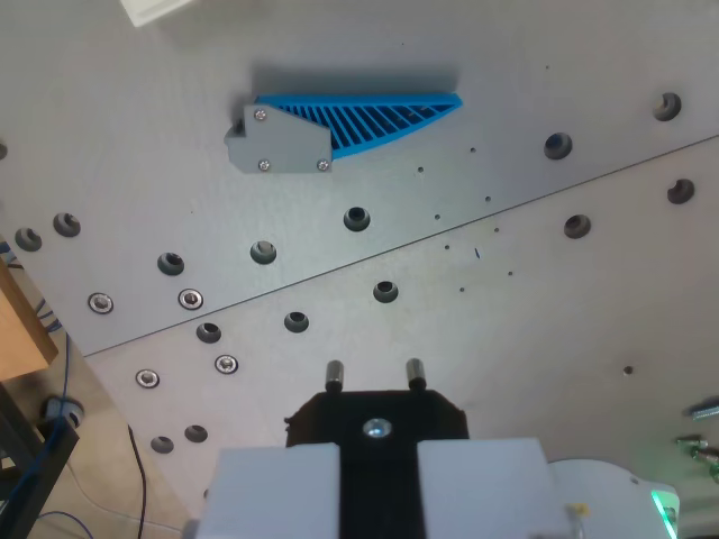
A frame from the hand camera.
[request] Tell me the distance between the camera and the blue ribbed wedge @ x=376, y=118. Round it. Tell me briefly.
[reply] I'd estimate 0.41 metres.
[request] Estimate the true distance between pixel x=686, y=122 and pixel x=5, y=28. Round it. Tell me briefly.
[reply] Approximately 0.43 metres.
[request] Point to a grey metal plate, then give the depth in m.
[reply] x=529, y=336, 0.52 metres
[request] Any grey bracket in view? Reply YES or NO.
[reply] YES
